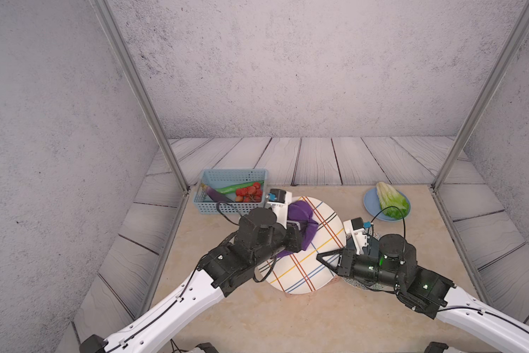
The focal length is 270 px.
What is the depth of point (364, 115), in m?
1.009
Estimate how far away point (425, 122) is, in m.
1.025
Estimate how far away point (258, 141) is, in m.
1.096
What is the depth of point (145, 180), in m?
0.966
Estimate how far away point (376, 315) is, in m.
0.863
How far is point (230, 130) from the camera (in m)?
1.061
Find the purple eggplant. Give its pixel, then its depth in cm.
(216, 196), 117.2 cm
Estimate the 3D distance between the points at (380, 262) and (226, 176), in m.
0.871
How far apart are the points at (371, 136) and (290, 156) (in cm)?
34.1
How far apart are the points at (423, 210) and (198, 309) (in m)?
0.993
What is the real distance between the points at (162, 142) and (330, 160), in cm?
69.3
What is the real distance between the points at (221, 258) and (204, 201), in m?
0.736
